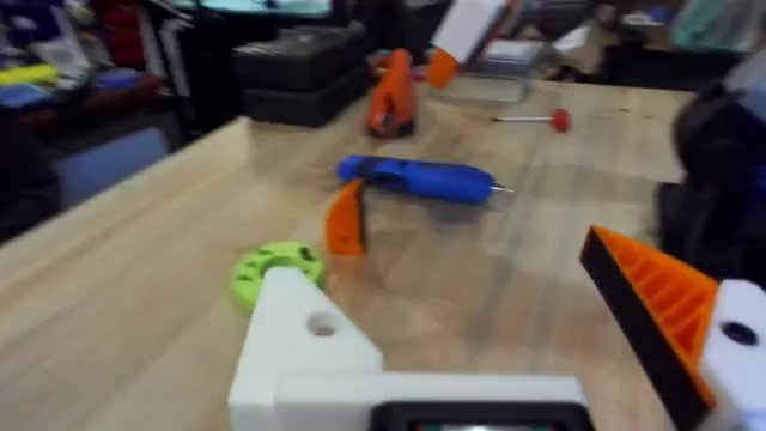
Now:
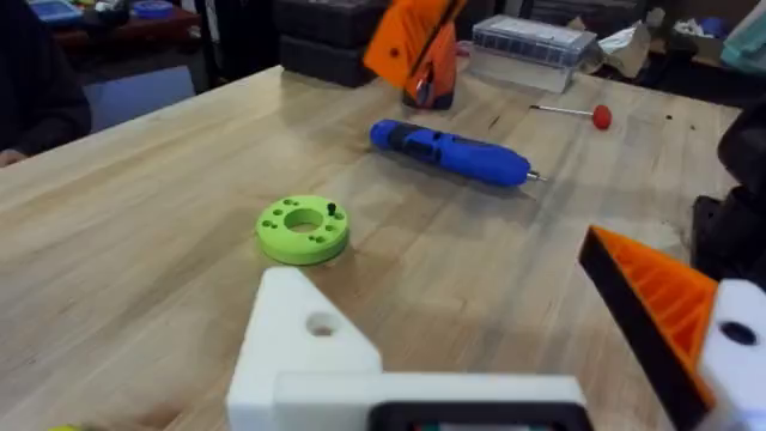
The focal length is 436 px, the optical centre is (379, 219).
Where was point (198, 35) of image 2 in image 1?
[167, 94]
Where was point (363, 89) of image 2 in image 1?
[328, 128]
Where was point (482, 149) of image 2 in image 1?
[445, 170]
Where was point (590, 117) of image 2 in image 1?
[549, 122]
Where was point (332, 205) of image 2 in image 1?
[305, 249]
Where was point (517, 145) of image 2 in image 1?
[481, 160]
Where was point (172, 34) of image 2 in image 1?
[140, 97]
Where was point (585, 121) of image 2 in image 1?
[545, 126]
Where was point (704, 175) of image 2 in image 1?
[663, 162]
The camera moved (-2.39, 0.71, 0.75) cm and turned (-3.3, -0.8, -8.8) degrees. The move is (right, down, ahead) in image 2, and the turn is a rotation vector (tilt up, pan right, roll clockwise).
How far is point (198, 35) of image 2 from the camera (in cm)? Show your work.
Match in image 1: (167, 94)
Lens distortion: small
Without the rotation = (167, 94) rotated by (3.3, 0.8, 8.8) degrees = (194, 36)
Parallax in x = 194 - 198 = -4 px, too small to triangulate
Estimated depth ≈ 252.7 cm
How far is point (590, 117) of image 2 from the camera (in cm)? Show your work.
Match in image 1: (549, 122)
Lens distortion: small
Without the rotation = (549, 122) rotated by (3.3, 0.8, 8.8) degrees = (573, 123)
Parallax in x = 573 - 590 = -17 px
Pixels from centre = 573 - 379 = 194 px
Depth = (focal length × move right - pixels from centre × move ahead) / parallax = (436 × (-2.39) - 194 × 0.75) / (-17) = (-1042.04 - 145.5) / (-17) = -1187.54 / (-17) = 69.9 cm
